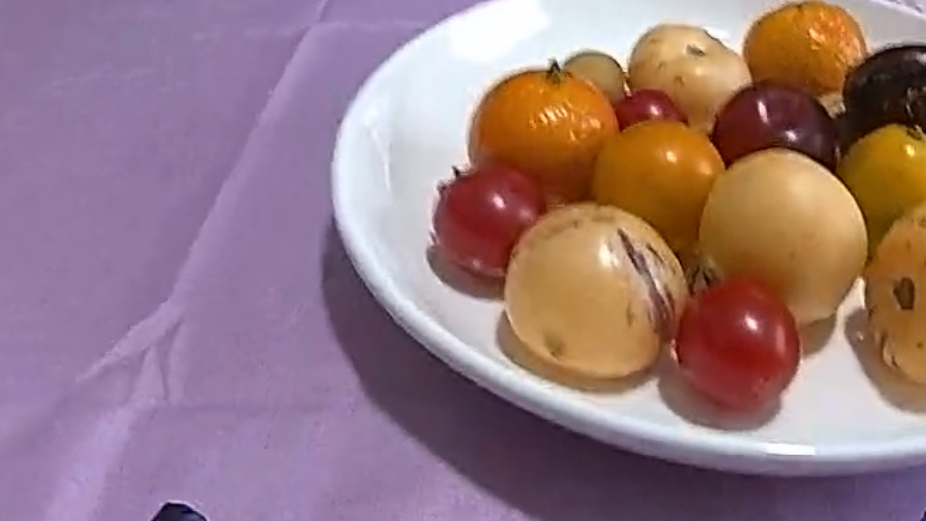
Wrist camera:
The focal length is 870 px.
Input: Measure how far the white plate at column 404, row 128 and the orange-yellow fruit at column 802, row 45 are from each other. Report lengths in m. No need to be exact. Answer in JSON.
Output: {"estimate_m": 0.14}
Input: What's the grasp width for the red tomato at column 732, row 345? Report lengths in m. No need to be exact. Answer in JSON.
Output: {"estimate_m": 0.03}
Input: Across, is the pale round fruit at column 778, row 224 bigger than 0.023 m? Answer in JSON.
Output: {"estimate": true}
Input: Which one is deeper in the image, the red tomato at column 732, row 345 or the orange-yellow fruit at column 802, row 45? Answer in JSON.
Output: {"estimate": "orange-yellow fruit"}
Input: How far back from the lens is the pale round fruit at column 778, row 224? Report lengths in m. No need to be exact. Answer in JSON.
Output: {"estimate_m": 0.21}
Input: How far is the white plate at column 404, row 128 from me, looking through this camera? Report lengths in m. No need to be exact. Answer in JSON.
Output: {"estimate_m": 0.28}
